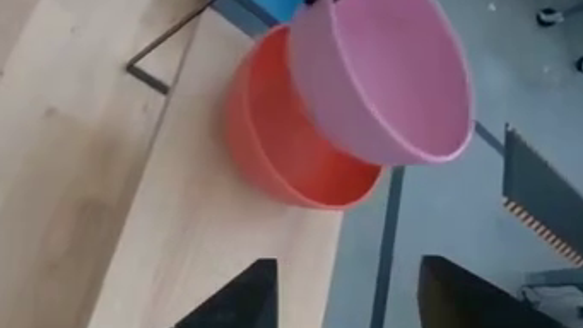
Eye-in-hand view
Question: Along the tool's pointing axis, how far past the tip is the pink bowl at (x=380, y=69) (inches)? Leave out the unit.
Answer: 12.9

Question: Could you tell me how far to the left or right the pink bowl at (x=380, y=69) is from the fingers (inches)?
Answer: right by 2.2

